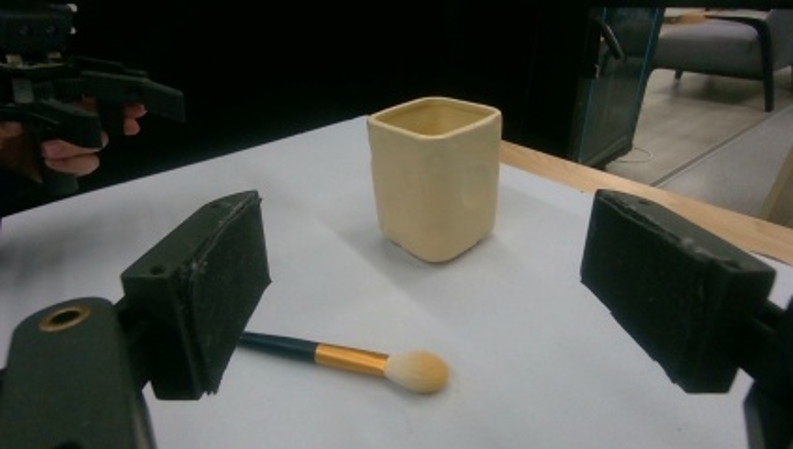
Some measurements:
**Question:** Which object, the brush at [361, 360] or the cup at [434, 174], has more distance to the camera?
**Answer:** The cup.

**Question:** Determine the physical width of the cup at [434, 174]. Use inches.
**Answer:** About 3.9 in.

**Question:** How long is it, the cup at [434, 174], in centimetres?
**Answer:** About 14.1 cm.

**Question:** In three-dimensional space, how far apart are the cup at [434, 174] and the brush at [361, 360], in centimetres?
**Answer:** About 13.0 cm.

